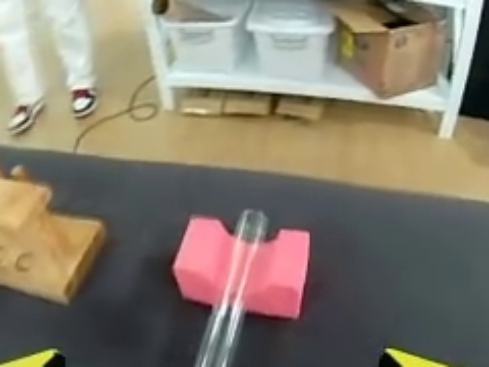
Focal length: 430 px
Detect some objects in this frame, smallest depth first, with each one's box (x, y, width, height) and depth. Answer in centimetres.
pink foam block: [173, 216, 137, 102], 24.9 cm
cardboard box: [330, 0, 114, 98], 130.1 cm
white metal shelf: [167, 51, 281, 61], 157.3 cm

